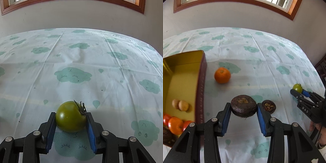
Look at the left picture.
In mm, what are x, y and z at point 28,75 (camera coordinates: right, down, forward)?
(-111, -15, 178)

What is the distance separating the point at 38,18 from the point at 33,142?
3.471 feet

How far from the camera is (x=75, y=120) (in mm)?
92

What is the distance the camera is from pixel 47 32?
0.40 metres

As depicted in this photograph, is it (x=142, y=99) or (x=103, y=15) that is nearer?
(x=142, y=99)

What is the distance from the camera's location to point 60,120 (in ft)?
0.31

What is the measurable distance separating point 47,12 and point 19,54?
30.26 inches

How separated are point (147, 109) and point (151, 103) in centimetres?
2.5

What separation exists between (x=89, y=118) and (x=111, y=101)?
6.4 centimetres

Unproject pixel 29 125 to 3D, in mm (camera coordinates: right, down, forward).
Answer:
(-71, 60, 107)

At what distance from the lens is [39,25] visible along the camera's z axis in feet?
2.63

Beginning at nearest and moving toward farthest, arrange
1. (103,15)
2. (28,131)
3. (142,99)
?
(28,131)
(142,99)
(103,15)

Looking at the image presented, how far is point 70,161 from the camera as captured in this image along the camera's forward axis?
0.08 m

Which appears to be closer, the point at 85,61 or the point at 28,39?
the point at 85,61

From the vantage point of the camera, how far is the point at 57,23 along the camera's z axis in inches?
31.27

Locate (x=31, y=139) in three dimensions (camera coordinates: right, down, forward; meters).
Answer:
(-0.040, 0.046, 0.059)

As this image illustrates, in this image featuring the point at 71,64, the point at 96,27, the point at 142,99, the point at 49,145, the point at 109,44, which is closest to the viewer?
the point at 49,145

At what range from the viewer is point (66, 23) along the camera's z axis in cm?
79.2

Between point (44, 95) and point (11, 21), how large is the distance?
1213 mm

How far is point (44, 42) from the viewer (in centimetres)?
30.8

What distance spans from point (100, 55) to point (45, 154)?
0.25 meters

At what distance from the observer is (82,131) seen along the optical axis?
11.1cm

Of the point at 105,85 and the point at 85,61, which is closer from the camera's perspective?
the point at 105,85
